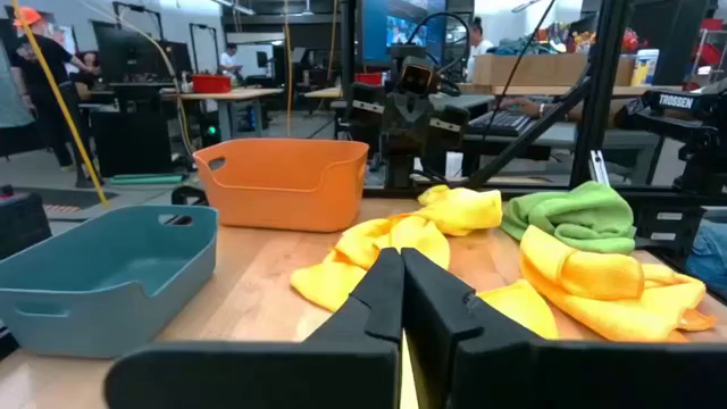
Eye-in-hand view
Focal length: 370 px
distance camera the spot at pixel (164, 73)
A rough figure will do. Reply in plain English.
=> The camera is 13 feet from the spot at pixel (164, 73).
Say which is more distant from the camera: the spot at pixel (103, 140) or the spot at pixel (280, 57). Reply in plain English.
=> the spot at pixel (280, 57)
From the camera's point of view, is the spot at pixel (278, 243) more than 1 foot away? Yes or no?
=> yes
Q: distance between the spot at pixel (164, 73) and the spot at pixel (280, 57)? A rough figure will do. Reply in plain English.
=> I get 5 feet.
distance from the spot at pixel (103, 140) to the spot at pixel (504, 19)? A rough figure will do. Reply in plain English.
=> ~16 feet
Guess how far the spot at pixel (504, 19) is from the lens. A rough figure will do. Reply in plain English.
=> It's about 15 feet away.
Could you estimate how far the spot at pixel (292, 235) is from the camera? A rough figure will do. Reply in plain English.
=> I'd say 2 feet.
Report the depth value at the spot at pixel (107, 156). A rough figure will do. Reply in plain English.
=> 12 feet from the camera.
